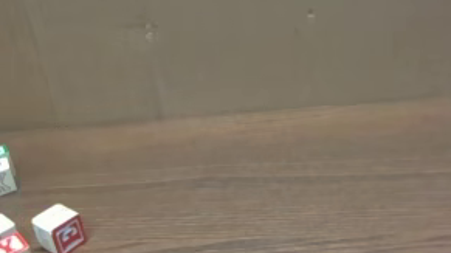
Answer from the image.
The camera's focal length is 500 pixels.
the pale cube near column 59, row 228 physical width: 0.04 metres.
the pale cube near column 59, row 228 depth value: 0.41 metres.
